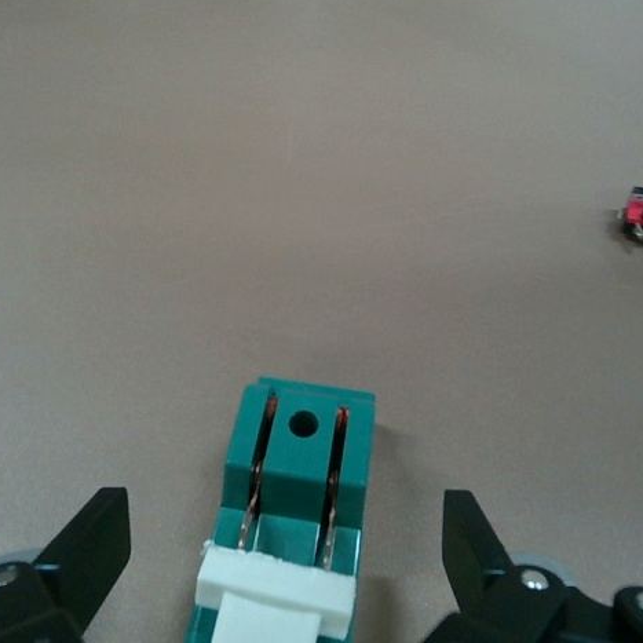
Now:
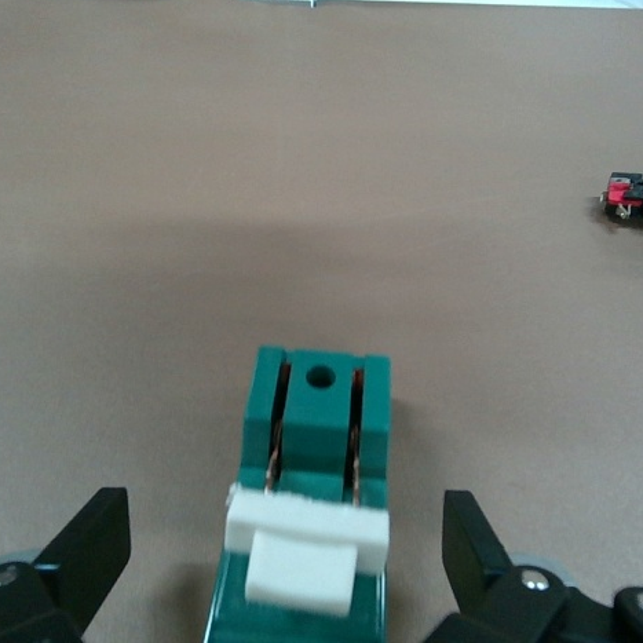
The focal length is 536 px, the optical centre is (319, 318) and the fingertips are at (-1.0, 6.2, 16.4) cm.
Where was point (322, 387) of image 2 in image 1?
[304, 435]
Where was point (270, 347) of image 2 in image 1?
[257, 385]
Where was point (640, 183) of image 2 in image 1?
out of view
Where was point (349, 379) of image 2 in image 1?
[332, 422]
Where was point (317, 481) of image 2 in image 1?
[294, 527]
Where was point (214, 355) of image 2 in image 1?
[208, 369]
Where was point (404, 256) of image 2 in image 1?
[407, 268]
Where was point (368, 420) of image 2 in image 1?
[345, 474]
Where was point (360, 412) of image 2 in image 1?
[340, 458]
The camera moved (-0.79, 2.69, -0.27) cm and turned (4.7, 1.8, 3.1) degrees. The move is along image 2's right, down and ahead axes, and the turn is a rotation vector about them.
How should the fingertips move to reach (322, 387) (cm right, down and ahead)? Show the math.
Same point in image 1: (304, 435)
Lens distortion: small
With the camera's turn undone = (304, 435) rotated by (-4.7, -1.8, -3.1) degrees = (294, 483)
Shift in y = 483 - 387 = 96 px
Pixels from centre = 483 - 318 = 165 px
Depth = (focal length · move down - pixels from centre · move ahead) / shift = (536 · 2.69 - 165 · (-0.27)) / 96 = (1441.84 - (-44.55)) / 96 = 1486.39 / 96 = 15.5 cm
Right of the camera = (x - centre x) · depth / focal length = (322 - 319) · 15.5 / 536 = 0.1 cm
Down from the camera = (y - centre y) · depth / focal length = (387 - 318) · 15.5 / 536 = 2.0 cm
From the fingertips = (right, down, depth) - fingertips = (0.1, 2.0, 15.5) - (-1.0, 6.2, 16.4) = (1.1, -4.2, -0.9) cm
Would closing now pinch that exact spot? no
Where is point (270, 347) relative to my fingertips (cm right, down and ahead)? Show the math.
Same point in image 1: (257, 385)
Lens distortion: small
With the camera's turn undone = (257, 385) rotated by (-4.7, -1.8, -3.1) degrees = (244, 434)
Shift in y = 434 - 347 = 87 px
Pixels from centre = 434 - 318 = 116 px
Depth = (focal length · move down - pixels from centre · move ahead) / shift = (536 · 2.69 - 116 · (-0.27)) / 87 = (1441.84 - (-31.32)) / 87 = 1473.16 / 87 = 16.9 cm
Right of the camera = (x - centre x) · depth / focal length = (270 - 319) · 16.9 / 536 = -1.5 cm
Down from the camera = (y - centre y) · depth / focal length = (347 - 318) · 16.9 / 536 = 0.9 cm
From the fingertips = (right, down, depth) - fingertips = (-1.5, 0.9, 16.9) - (-1.0, 6.2, 16.4) = (-0.5, -5.3, 0.5) cm
Would closing now pinch that exact spot? no
